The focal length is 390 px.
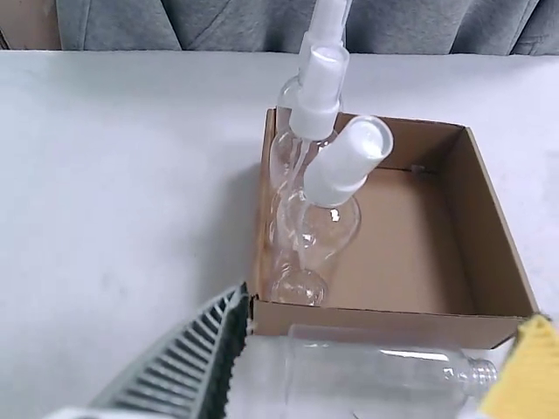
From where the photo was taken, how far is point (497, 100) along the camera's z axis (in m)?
0.452

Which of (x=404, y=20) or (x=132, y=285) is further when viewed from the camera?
(x=404, y=20)

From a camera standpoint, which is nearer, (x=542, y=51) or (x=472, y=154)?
(x=472, y=154)

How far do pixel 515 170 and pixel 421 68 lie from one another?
185 millimetres

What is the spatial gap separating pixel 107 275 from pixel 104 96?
0.685 feet

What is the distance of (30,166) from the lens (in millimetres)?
343

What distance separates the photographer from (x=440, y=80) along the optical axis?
1.570ft

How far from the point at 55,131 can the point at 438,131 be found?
0.349 metres

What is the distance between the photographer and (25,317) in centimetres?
26.9

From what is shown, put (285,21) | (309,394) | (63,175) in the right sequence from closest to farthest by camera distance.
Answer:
(309,394) < (63,175) < (285,21)

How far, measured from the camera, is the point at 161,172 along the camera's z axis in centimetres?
34.9

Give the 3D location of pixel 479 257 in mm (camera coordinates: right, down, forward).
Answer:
(152, 36, 303)

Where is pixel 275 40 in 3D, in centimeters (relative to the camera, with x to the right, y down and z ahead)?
(-0.7, -21.5, 50.0)

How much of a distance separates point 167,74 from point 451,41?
0.356 metres

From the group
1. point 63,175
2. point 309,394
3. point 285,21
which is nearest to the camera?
point 309,394

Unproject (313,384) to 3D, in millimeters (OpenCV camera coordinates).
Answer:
(20, 111, 252)

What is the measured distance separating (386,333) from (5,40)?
635 millimetres

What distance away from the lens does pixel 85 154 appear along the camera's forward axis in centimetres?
35.4

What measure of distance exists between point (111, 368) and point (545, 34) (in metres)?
0.624

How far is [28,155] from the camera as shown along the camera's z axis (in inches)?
13.75

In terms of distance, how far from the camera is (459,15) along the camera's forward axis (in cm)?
47.9

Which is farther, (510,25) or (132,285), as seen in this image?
(510,25)

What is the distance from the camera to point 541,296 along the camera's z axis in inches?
12.08
